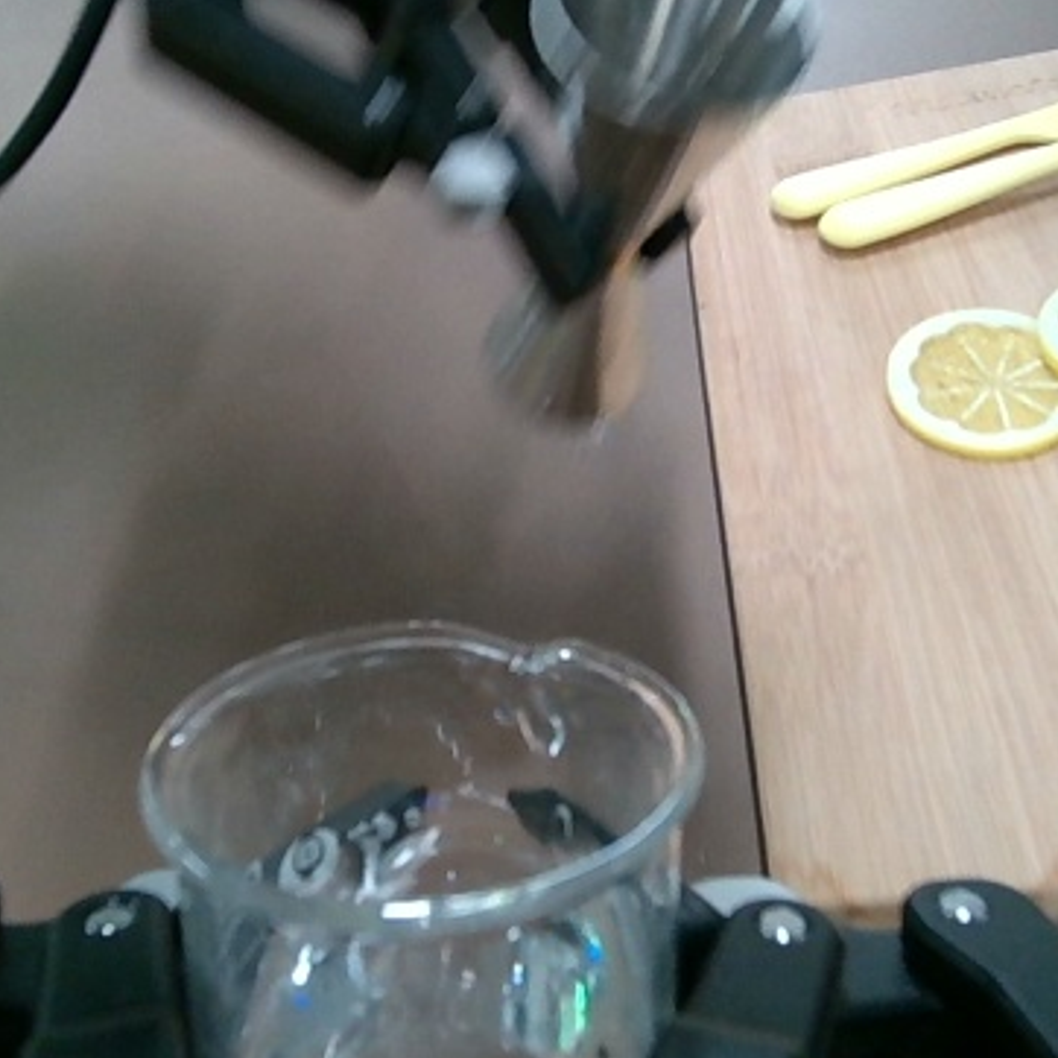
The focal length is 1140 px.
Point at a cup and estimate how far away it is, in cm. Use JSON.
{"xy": [419, 819], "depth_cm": 16.4}
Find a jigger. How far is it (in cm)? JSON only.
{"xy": [673, 30], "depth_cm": 20.5}
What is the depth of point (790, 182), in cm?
40.7
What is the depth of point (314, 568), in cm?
36.0
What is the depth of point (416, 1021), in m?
0.112
